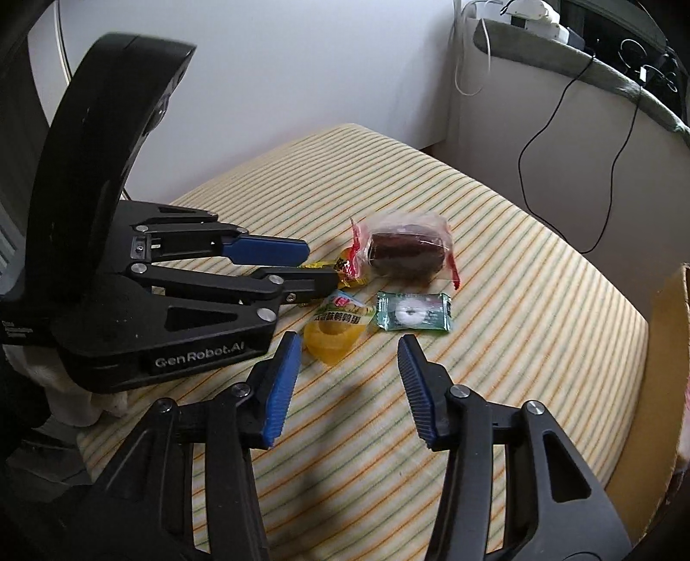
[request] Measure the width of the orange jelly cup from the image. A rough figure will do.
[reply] Approximately 4cm
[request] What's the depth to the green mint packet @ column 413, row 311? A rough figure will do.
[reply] Approximately 15cm
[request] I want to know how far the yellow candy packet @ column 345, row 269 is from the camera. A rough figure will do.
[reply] Approximately 16cm
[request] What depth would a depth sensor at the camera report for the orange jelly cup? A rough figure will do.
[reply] Approximately 14cm
